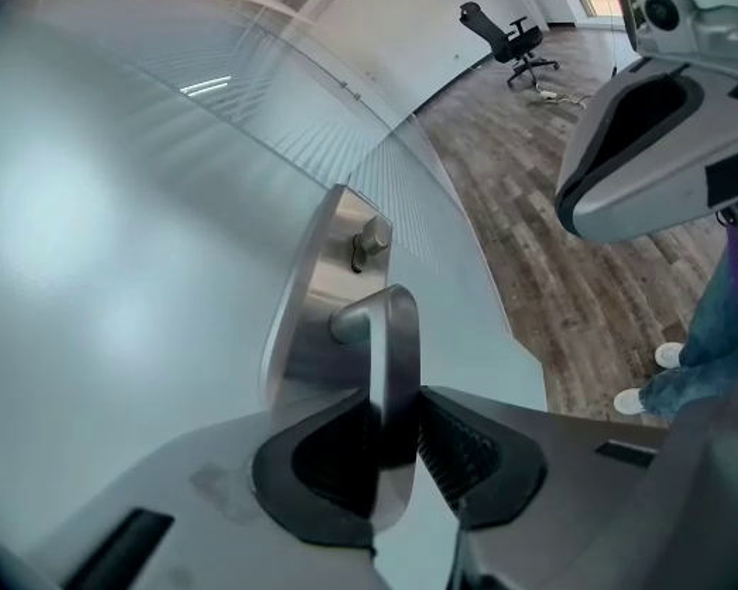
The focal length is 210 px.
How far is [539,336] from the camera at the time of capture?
75.7 centimetres

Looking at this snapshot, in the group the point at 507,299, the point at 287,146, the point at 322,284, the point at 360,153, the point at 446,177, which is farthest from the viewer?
the point at 446,177

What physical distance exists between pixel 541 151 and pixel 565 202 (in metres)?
1.790

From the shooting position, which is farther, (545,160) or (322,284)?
(545,160)

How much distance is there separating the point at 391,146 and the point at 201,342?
3.369 ft

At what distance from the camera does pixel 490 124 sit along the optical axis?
1.529m

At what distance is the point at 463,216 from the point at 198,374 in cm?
149.2

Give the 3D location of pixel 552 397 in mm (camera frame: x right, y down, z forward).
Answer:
(714, 422, 628)

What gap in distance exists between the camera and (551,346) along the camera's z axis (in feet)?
2.324

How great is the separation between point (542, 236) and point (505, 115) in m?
1.596

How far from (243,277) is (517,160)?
1.833m

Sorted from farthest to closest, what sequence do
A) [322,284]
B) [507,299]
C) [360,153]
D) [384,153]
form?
[507,299] → [384,153] → [360,153] → [322,284]

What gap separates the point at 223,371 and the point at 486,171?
6.213 feet

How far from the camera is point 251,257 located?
230 millimetres

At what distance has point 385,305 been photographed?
0.107m

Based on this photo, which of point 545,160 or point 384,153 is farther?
point 545,160

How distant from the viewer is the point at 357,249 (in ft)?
0.507

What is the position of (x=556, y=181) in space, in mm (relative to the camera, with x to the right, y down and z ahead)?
(1135, -688, 908)

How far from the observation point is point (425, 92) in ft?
8.526

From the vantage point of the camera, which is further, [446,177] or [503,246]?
[446,177]

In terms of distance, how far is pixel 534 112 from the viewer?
1.177 metres

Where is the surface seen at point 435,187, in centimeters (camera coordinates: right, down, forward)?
(37.2, -61.7, 108.6)

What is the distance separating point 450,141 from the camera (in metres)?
1.882
